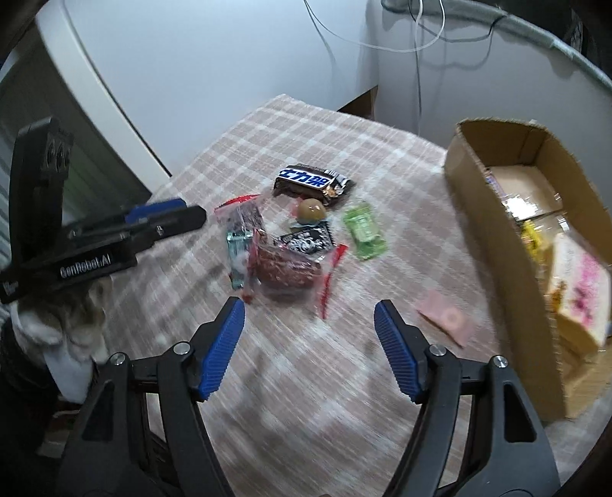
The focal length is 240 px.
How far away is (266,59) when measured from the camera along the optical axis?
31.8cm

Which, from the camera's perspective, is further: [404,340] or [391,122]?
[391,122]

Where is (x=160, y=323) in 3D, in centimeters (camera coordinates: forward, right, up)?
(18.9, -14.4, -8.0)

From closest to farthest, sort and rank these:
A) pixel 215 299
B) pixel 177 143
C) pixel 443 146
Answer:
pixel 215 299 < pixel 177 143 < pixel 443 146

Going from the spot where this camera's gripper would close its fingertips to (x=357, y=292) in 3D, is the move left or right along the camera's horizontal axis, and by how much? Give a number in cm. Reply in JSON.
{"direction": "right", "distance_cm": 3.7}

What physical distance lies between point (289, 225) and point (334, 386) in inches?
5.61

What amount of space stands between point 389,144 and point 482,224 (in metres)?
0.14

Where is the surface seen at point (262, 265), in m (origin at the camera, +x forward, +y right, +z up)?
(0.166, -0.032, -0.017)

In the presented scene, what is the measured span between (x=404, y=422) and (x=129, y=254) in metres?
0.20

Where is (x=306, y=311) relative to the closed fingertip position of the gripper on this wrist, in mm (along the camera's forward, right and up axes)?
(43, -2, -16)

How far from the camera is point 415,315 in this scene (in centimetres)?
15.3

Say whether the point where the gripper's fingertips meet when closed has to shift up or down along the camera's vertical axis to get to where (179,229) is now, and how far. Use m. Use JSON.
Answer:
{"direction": "up", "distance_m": 0.045}

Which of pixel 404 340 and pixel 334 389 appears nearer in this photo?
pixel 404 340

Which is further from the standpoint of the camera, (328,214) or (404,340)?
(328,214)

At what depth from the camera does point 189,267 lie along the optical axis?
0.21 meters

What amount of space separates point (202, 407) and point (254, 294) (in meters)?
0.11

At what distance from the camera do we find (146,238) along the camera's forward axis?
122mm

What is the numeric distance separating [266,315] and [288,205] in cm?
10.7

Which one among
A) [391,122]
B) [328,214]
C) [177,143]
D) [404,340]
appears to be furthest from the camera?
[391,122]

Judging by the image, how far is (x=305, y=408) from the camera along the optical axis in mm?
134

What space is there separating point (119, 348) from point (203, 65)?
0.39 meters

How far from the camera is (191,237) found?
0.764 feet

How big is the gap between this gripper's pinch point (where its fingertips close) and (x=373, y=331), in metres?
0.06

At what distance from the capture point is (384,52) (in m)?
0.47

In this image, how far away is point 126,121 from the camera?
21.6 centimetres

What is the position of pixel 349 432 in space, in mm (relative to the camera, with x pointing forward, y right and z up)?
(119, 29, -129)

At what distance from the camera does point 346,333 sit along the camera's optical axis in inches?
6.23
